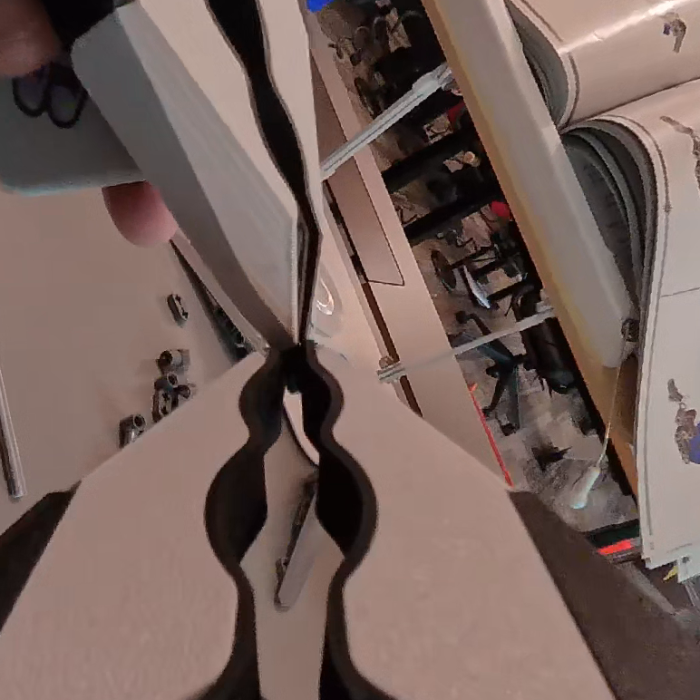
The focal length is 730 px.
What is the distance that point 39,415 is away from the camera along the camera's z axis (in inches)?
10.09

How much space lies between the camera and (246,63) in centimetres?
14.7

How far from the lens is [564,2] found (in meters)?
0.39

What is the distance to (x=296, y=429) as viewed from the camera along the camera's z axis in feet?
1.31

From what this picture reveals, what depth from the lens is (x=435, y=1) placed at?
1.311 feet

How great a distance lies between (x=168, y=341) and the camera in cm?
34.3

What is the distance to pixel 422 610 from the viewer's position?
7.7cm

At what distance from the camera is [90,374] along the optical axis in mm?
288

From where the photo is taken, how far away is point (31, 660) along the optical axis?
0.219 ft
